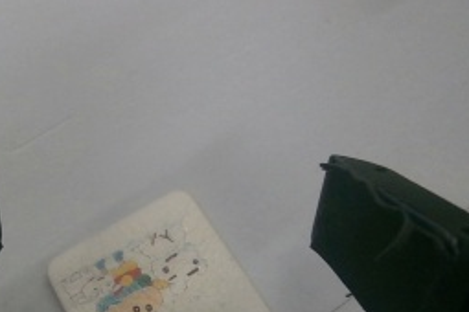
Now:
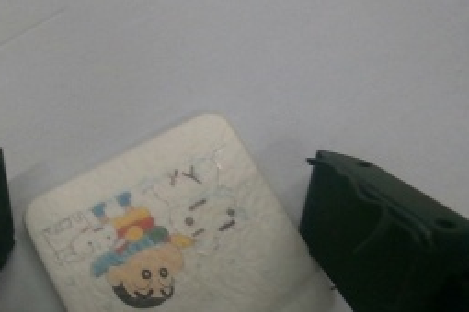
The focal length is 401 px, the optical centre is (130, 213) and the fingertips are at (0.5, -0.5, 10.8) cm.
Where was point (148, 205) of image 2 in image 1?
[136, 260]
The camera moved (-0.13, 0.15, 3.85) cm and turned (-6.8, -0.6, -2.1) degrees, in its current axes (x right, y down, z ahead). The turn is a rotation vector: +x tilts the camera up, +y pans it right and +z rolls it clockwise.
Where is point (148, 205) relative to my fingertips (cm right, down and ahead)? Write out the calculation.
Match in image 1: (136, 260)
Lens distortion: small
Without the rotation = (136, 260) rotated by (6.8, 0.6, 2.1) degrees = (139, 212)
Disparity in x = 139 − 148 = -9 px, too small to triangulate
Estimated depth ≈ 9.5 cm
Right of the camera = (x − centre x) × depth / focal length = (148 − 130) × 9.5 / 401 = 0.4 cm
Down from the camera = (y − centre y) × depth / focal length = (205 − 213) × 9.5 / 401 = -0.2 cm
Offset = (right, down, depth) − fingertips = (0.4, -0.2, 9.5) − (0.5, -0.5, 10.8) = (-0.1, 0.3, -1.3) cm
Is that point where the fingertips would close? yes
